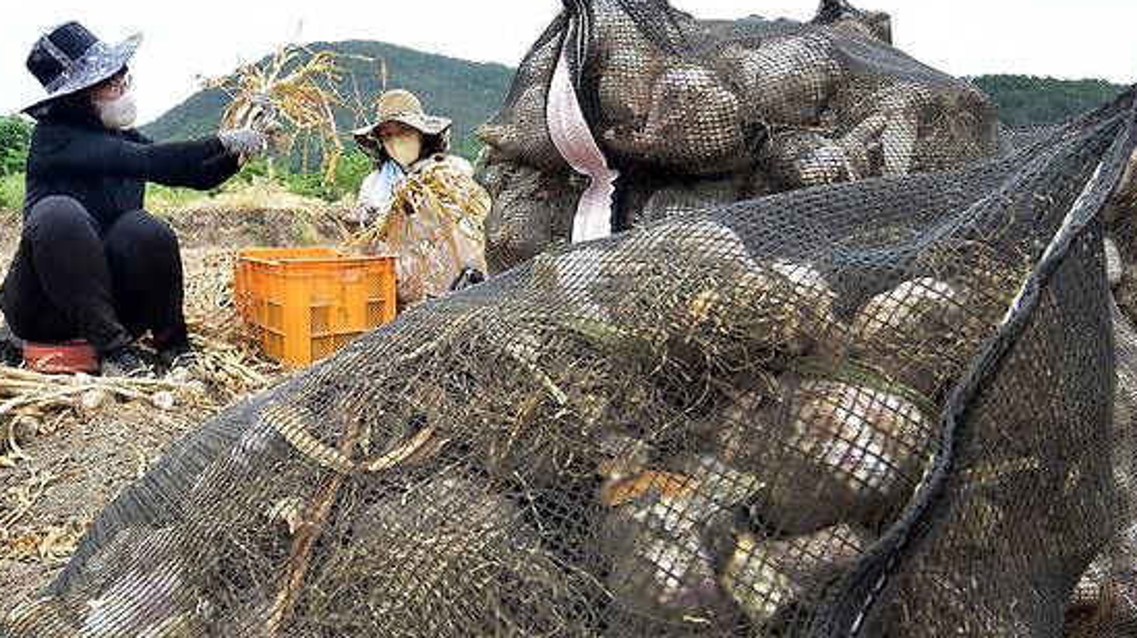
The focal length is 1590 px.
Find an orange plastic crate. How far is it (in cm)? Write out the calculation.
Location: (311, 299)
Edges: (237, 301), (396, 297)
Size in pixels = √((396 − 237)² + (301 − 297)²) = 159 px
Physical size ≈ 47.6 cm
Depth = focal length × physical size / size in pixels = 1590 × 47.6 / 159 = 476.0 cm
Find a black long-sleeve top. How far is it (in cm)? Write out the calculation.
Location: (117, 166)
Edges: (27, 168), (239, 164)
Size in pixels = √((239 − 27)² + (168 − 164)²) = 212 px
Physical size ≈ 58.9 cm
Depth = focal length × physical size / size in pixels = 1590 × 58.9 / 212 = 441.8 cm
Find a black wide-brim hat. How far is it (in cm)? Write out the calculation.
Location: (73, 63)
Edges: (23, 108), (139, 34)
Size in pixels = √((139 − 23)² + (108 − 34)²) = 138 px
Physical size ≈ 38.1 cm
Depth = focal length × physical size / size in pixels = 1590 × 38.1 / 138 = 439.0 cm
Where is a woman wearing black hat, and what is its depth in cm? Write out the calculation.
Location: (104, 210)
Edges: (83, 27), (108, 371)
Size in pixels = √((108 − 83)² + (371 − 27)²) = 345 px
Physical size ≈ 95.7 cm
Depth = focal length × physical size / size in pixels = 1590 × 95.7 / 345 = 441.1 cm
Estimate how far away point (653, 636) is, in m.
2.334
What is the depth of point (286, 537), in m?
2.532
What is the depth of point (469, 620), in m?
2.390
